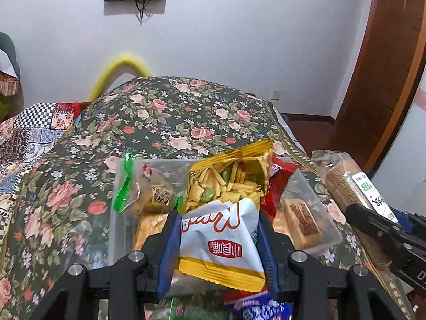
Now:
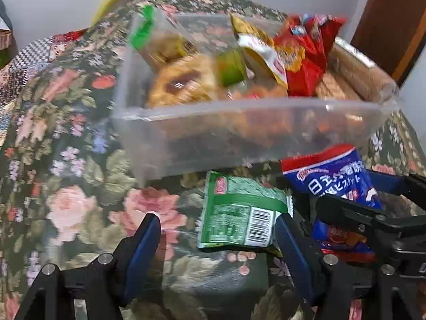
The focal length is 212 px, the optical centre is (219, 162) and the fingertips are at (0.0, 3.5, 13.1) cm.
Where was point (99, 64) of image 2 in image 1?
[94, 179]
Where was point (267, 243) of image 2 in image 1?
out of view
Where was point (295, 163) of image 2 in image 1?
[234, 296]
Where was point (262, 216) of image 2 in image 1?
out of view
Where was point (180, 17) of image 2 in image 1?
[155, 162]
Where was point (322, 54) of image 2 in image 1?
[271, 203]
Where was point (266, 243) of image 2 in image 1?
out of view
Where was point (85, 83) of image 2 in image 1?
[82, 203]
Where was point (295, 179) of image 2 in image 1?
[233, 308]
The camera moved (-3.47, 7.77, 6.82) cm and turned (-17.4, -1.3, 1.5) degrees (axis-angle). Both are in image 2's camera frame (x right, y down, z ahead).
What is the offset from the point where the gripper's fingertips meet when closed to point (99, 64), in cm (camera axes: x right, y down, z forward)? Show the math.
Same point in image 1: (94, 179)
Lens distortion: too large to triangulate
Depth ≈ 23.4 cm
Right of the camera ≈ -16.4 cm
Down from the camera ≈ -13.5 cm
From the fingertips = (right, down, depth) - fingertips = (-16.4, -13.5, 23.4) - (0.0, 3.5, 13.1) = (-16.4, -17.0, 10.3) cm
Between the fingers? no
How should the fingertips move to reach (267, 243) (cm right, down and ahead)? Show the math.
Same point in image 1: out of view, so can't triangulate
Depth ≈ 12.5 cm
Right of the camera ≈ 3.1 cm
Down from the camera ≈ 5.1 cm
From the fingertips = (right, down, depth) - fingertips = (3.1, 5.1, 12.5) - (0.0, 3.5, 13.1) = (3.1, 1.6, -0.6) cm
Between the fingers? maybe
